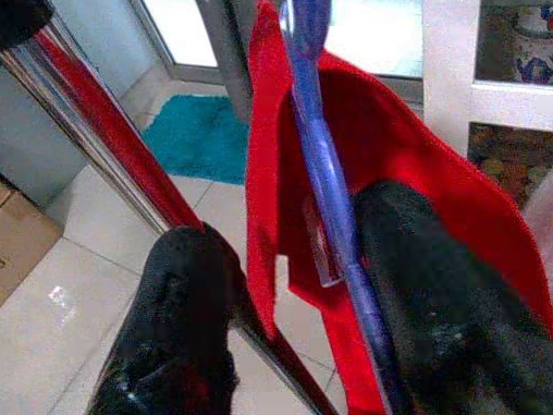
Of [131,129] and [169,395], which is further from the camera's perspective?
[131,129]

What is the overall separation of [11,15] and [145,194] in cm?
7.1

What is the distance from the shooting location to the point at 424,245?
0.071 metres

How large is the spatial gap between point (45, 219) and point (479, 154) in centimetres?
105.4

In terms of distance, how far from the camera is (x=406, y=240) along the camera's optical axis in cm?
7.4

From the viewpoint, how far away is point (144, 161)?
145 mm

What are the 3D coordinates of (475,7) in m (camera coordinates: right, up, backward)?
(0.217, 0.219, -0.483)

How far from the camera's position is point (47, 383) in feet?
2.965

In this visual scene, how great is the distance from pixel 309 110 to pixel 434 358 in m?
0.055

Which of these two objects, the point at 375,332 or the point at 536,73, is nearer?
the point at 375,332

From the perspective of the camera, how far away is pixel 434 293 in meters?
0.065

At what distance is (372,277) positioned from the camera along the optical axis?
0.272 ft

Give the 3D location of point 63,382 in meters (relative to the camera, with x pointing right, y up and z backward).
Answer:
(-0.440, -0.363, -0.903)

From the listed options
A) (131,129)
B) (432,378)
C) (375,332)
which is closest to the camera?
(432,378)

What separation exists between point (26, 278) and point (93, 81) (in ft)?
3.670

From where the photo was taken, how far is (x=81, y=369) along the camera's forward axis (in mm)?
918

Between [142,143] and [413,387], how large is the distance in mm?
112

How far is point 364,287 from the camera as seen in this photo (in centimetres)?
8.7

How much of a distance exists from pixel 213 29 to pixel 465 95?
0.660 meters

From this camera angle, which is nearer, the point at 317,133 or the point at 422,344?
the point at 422,344

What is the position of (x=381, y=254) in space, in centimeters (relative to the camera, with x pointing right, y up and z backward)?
(1.8, -0.8, -7.6)

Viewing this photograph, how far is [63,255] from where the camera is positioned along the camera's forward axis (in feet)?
3.577

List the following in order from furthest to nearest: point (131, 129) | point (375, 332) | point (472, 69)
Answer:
point (472, 69)
point (131, 129)
point (375, 332)
